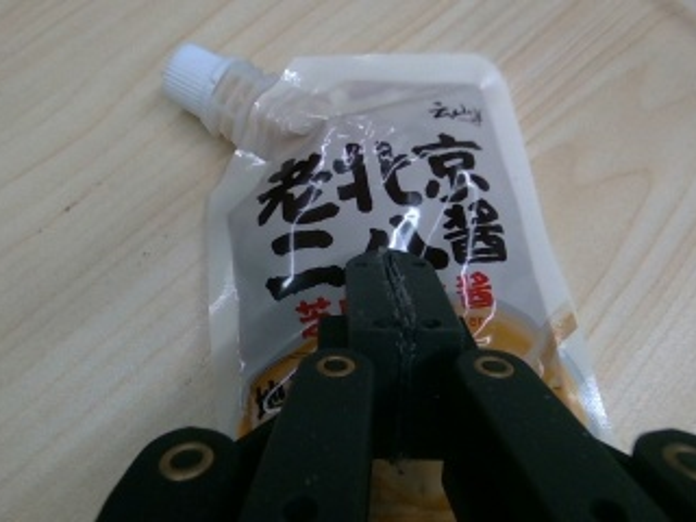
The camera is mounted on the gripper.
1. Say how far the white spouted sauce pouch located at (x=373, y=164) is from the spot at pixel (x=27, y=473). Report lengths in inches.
4.4 in
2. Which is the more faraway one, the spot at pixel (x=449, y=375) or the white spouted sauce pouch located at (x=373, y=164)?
the white spouted sauce pouch located at (x=373, y=164)
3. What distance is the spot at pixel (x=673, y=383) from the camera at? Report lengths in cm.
12.1 cm
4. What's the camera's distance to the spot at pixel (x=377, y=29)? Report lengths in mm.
151 mm
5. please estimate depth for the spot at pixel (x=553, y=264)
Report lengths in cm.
12.9 cm
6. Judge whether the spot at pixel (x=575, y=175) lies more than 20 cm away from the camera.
no
